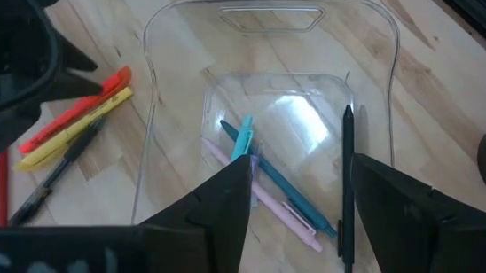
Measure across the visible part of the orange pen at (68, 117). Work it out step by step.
Actual size ≈ 13.6 cm
Edge pixels: (22, 153), (130, 71)
Size in pixels = √((130 - 22)² + (153 - 71)²) = 136 px
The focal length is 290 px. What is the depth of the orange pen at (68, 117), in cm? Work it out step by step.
Distance = focal length · actual size / size in pixels = 290 · 13.6 / 136 = 29.0 cm
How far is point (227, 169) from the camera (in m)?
0.091
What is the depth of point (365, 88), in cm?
28.2
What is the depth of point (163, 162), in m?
0.281
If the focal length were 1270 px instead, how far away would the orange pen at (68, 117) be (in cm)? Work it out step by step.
Distance = focal length · actual size / size in pixels = 1270 · 13.6 / 136 = 127.0 cm
